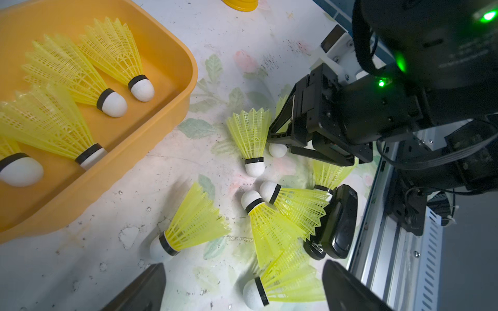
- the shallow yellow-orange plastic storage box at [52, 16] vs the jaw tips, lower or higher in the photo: higher
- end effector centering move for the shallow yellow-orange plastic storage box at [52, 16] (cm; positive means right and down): (-18.9, -13.4)
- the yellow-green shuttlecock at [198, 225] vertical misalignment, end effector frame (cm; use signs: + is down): 3.8
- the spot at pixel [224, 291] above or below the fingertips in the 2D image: below
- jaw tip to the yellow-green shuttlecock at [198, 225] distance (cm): 8.9
